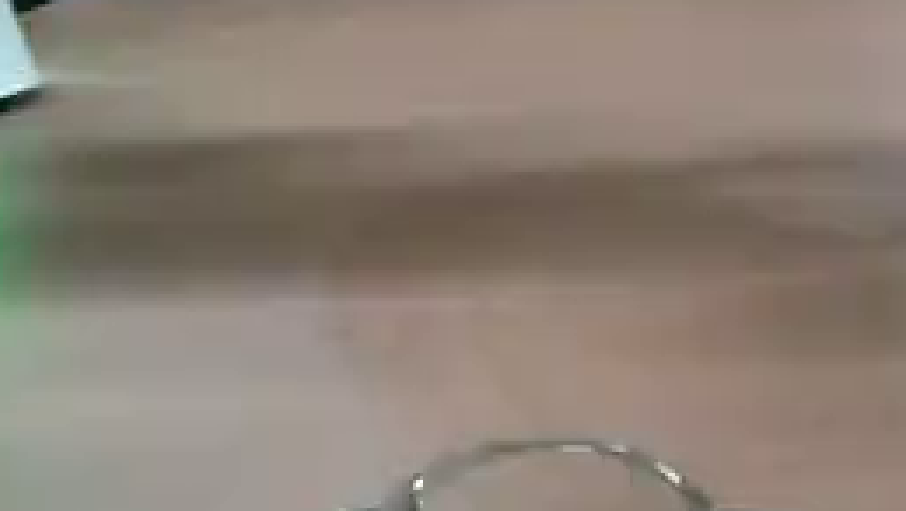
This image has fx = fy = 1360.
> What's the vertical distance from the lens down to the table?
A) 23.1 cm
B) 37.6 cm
A)
